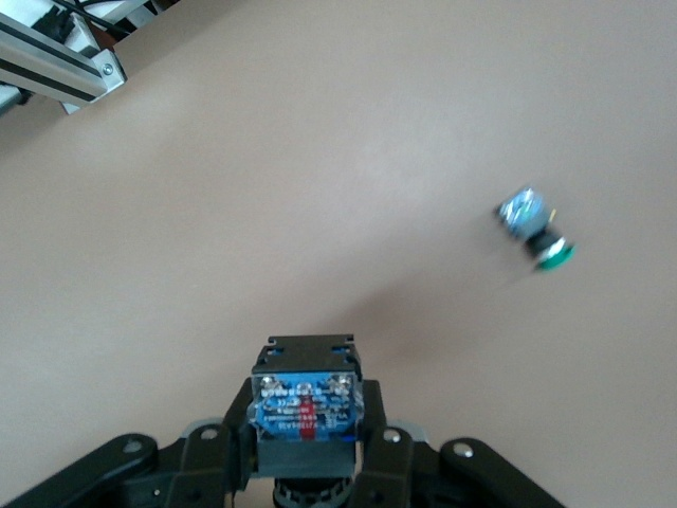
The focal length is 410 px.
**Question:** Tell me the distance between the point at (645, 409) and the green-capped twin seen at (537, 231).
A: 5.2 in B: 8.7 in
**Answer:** B

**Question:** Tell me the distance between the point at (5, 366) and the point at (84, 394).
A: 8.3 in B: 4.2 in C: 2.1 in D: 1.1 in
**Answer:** B

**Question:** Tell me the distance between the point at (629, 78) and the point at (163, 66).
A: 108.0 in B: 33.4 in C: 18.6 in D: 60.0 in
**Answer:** C

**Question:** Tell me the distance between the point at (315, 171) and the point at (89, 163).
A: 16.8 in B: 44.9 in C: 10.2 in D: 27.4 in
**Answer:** C

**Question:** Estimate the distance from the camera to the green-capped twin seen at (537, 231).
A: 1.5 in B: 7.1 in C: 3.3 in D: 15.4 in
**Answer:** D

